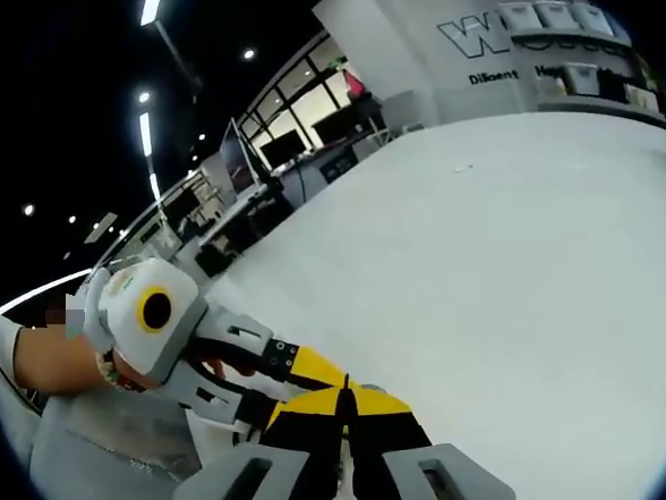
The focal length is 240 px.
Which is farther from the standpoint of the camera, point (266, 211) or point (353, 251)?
point (266, 211)

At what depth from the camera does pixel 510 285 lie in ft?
0.509

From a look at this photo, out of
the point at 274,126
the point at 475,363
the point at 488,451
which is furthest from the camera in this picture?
the point at 274,126

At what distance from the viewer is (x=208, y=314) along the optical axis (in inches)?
6.17

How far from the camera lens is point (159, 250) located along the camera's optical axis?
14.324 ft

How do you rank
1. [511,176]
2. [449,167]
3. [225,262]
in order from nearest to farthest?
[511,176] → [449,167] → [225,262]

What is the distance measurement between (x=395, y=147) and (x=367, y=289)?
2.395 feet

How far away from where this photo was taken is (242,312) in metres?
0.350

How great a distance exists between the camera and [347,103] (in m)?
3.039

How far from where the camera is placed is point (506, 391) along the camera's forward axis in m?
0.096

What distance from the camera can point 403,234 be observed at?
30.2 cm

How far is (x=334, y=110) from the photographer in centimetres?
324.8

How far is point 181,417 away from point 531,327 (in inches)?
15.95

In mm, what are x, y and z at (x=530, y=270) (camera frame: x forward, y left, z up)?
(152, -167, -13)

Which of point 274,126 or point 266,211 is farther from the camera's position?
point 274,126

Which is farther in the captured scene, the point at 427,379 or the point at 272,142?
the point at 272,142

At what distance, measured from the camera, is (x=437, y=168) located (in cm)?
44.3

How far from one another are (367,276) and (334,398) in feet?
0.628

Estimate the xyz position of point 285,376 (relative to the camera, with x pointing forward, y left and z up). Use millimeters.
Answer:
(134, 31, -79)

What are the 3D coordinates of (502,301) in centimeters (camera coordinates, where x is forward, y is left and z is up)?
(14.9, -13.1, -3.7)

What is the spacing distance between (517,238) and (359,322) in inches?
7.10

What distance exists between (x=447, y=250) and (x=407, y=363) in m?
0.132

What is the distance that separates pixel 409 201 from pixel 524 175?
0.202m
